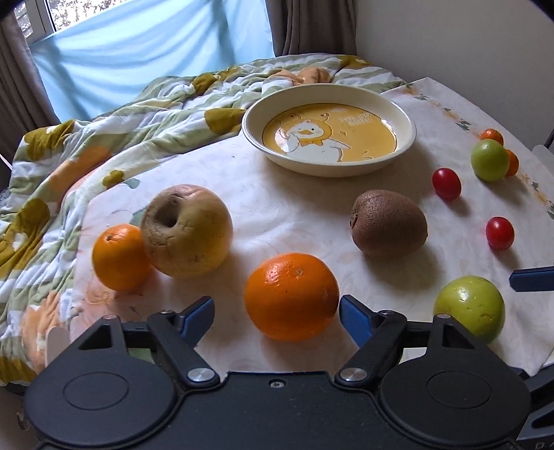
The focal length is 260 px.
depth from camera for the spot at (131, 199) 26.6 cm
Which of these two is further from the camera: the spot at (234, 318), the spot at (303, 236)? the spot at (303, 236)
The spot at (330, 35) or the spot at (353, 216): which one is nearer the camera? the spot at (353, 216)
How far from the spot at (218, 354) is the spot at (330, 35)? 154.6 cm
